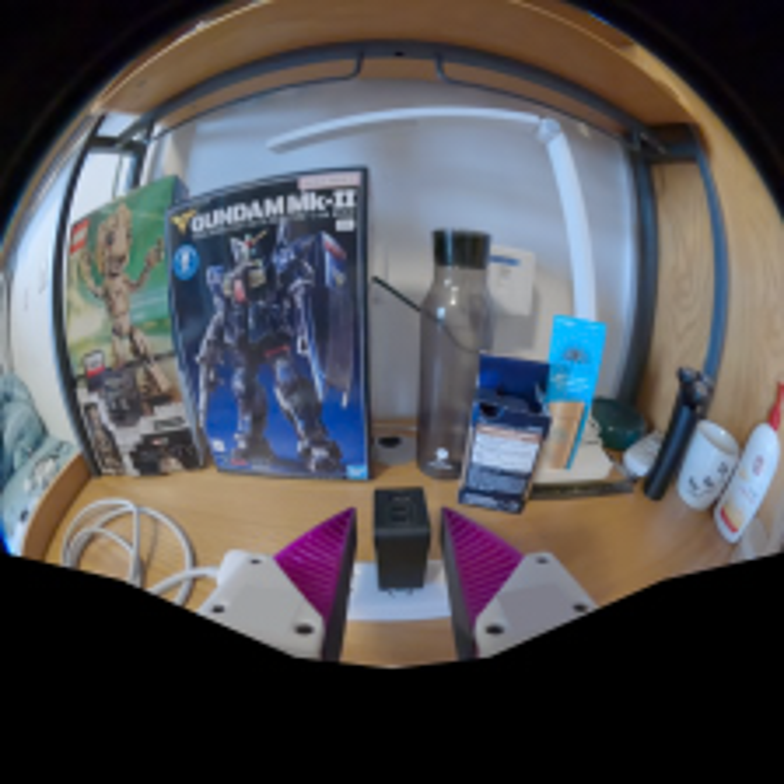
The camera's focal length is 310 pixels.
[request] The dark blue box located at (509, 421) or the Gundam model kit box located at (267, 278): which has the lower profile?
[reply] dark blue box
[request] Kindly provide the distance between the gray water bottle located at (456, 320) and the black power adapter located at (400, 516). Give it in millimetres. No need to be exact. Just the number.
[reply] 173
